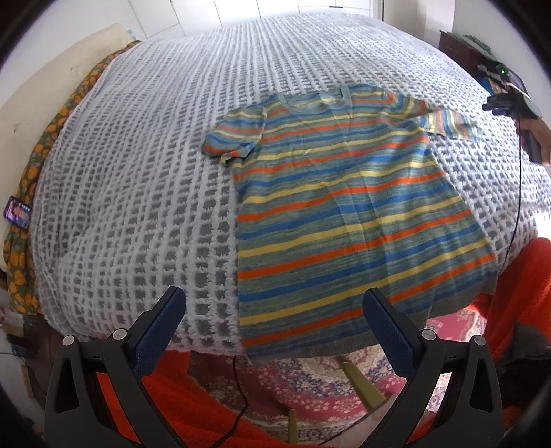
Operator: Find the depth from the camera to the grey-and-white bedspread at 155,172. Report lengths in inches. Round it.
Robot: 15 inches, roughly.
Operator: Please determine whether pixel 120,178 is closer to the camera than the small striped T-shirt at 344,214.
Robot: no
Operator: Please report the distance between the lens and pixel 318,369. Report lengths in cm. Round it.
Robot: It's 59 centimeters away.
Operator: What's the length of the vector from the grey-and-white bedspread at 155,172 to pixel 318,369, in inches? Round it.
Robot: I get 29 inches.
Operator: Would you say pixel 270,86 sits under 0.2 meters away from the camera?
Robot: no
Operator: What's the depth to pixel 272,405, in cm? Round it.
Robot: The camera is 55 centimeters from pixel 272,405.
